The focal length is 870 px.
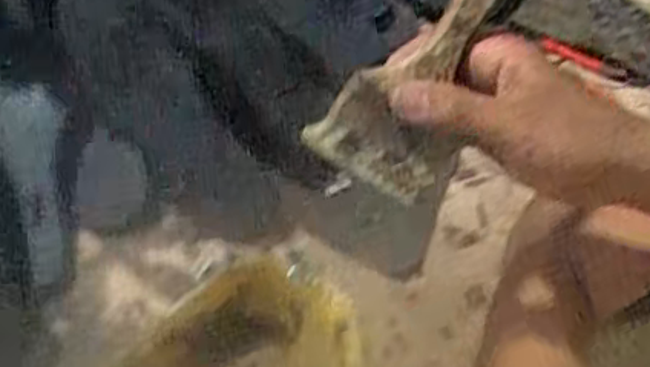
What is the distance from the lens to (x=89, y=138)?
0.630 metres

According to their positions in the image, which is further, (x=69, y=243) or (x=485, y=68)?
(x=69, y=243)

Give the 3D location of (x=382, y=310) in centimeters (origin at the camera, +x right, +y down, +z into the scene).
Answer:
(4.4, 9.8, 68.0)

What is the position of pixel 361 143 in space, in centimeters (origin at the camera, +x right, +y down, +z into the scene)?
(1.9, -2.1, 46.0)

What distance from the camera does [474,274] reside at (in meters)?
0.702

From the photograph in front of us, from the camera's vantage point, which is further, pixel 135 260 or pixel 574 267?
pixel 135 260

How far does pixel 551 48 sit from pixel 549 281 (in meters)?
0.398

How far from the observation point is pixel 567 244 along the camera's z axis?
1.842ft

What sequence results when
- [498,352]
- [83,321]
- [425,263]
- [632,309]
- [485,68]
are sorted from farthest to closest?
[425,263] > [83,321] > [498,352] > [632,309] > [485,68]

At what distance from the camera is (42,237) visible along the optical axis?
2.145ft

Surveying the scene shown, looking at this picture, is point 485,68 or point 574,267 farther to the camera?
point 574,267

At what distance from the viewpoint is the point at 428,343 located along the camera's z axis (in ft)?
2.190

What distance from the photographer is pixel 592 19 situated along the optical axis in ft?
3.190

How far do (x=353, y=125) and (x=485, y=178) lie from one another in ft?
1.075

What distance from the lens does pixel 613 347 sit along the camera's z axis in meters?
0.508

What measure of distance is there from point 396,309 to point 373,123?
0.857 feet

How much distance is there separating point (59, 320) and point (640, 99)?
0.587 metres

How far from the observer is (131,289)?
0.669m

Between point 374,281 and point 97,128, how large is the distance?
246 millimetres

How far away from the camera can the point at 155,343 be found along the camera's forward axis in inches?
21.62

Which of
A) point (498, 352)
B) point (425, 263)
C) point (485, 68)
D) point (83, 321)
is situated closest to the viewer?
point (485, 68)

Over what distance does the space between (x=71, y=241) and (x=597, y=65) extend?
0.550 meters

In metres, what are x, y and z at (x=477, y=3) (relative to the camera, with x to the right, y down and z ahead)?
(0.080, -0.095, 0.462)
